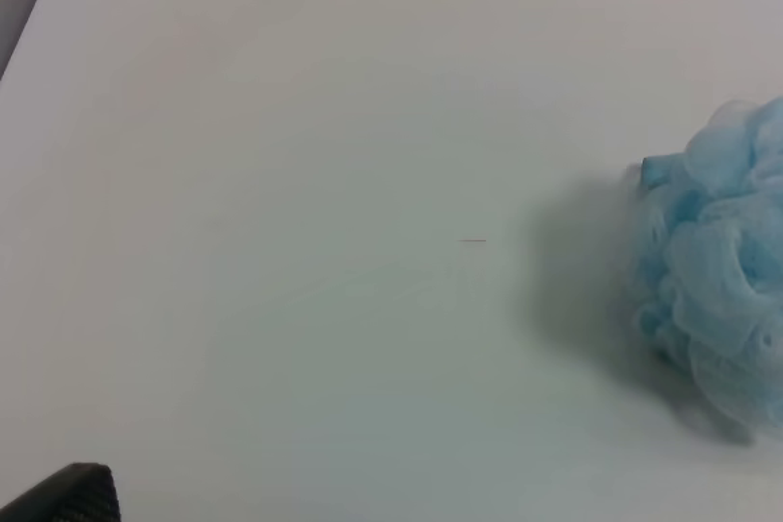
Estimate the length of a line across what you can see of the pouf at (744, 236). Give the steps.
Real size ≈ 15.7 cm
Edge pixels: (744, 103), (744, 439)
Size in the image = 439 − 103 = 336 px
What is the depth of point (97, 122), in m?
0.487
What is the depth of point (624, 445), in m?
0.390
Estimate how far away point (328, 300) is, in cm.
42.7
